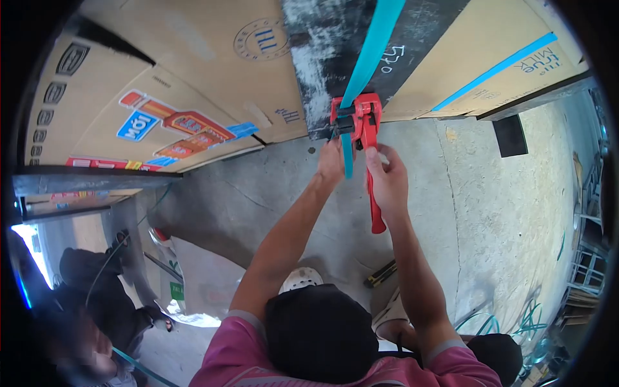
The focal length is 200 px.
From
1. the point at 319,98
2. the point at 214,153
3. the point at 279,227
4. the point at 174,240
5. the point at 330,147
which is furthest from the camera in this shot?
the point at 174,240

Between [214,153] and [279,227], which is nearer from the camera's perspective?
[279,227]

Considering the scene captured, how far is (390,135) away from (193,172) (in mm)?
640

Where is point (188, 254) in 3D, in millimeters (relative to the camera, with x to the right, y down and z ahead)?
(-378, 174, 495)

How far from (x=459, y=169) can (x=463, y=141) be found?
0.361 feet

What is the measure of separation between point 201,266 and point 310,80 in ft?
1.82

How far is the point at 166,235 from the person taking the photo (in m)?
0.56

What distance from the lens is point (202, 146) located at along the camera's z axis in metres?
0.37

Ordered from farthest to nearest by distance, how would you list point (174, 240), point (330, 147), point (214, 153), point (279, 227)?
point (174, 240) → point (214, 153) → point (330, 147) → point (279, 227)

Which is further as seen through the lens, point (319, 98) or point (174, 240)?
point (174, 240)

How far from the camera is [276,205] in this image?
0.56 m

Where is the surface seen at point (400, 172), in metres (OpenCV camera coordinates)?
(0.144, -0.041, 0.304)

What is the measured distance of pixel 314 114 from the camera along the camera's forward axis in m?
0.31

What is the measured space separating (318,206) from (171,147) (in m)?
0.33

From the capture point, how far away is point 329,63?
171mm

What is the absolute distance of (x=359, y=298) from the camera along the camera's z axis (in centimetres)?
55.4

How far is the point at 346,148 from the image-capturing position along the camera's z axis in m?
0.34

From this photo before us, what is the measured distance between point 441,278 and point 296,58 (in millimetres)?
747

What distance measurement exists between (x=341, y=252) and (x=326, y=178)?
250mm

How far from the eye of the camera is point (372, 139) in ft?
0.96

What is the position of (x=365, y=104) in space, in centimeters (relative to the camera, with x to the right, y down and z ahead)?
(7.5, -13.4, 25.5)

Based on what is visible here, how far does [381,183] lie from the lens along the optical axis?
30.5 centimetres

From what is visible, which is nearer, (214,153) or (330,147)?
(330,147)
